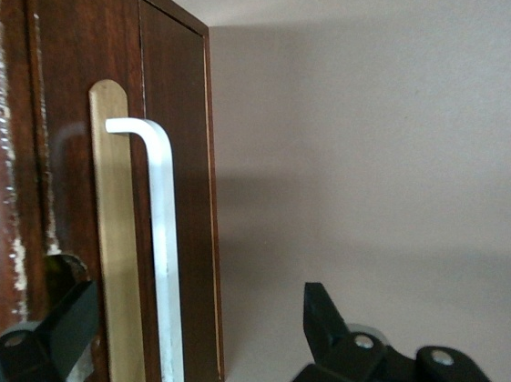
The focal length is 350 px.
### how far should the hand go to the side and up or down to be in front of the pale strip at (114, 236)
2 inches left and 1 inch up

### Is the pale strip at (114, 236) beyond where the jaws end up after a 2 inches advance along their pointing direction?
no

### The handle at (163, 246), left of the hand or right of it?
left

### depth of the handle at (163, 246)
7 inches

